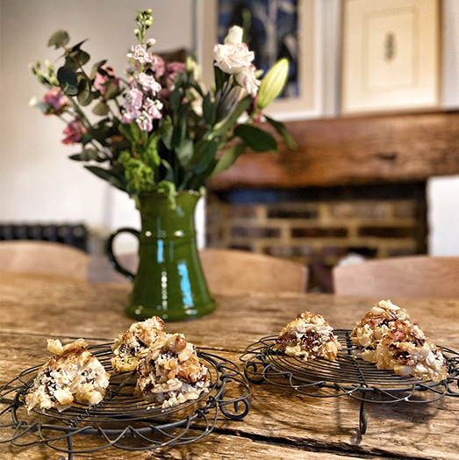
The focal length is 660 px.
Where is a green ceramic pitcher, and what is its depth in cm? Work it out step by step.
Pixel: (166, 262)
Edges: (163, 195), (168, 320)
Span in the image = √((168 - 163)² + (320 - 195)²) = 125 px
Physical span ≈ 18.4 cm
Depth = focal length · physical span / span in the image = 660 · 18.4 / 125 = 97.2 cm
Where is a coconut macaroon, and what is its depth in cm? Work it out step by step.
Pixel: (68, 378)
Edges: (25, 403), (98, 361)
Span in the image = √((98 - 25)² + (403 - 361)²) = 84 px
Physical span ≈ 8.5 cm
Depth = focal length · physical span / span in the image = 660 · 8.5 / 84 = 66.8 cm
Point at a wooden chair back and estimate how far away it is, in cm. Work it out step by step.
Pixel: (225, 271)
Edges: (89, 266), (307, 275)
Span in the image = √((307 - 89)² + (275 - 266)²) = 218 px
Physical span ≈ 45.1 cm
Depth = focal length · physical span / span in the image = 660 · 45.1 / 218 = 136.5 cm
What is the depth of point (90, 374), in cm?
67.0
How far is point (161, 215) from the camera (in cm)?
95.9
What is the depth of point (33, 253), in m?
1.566
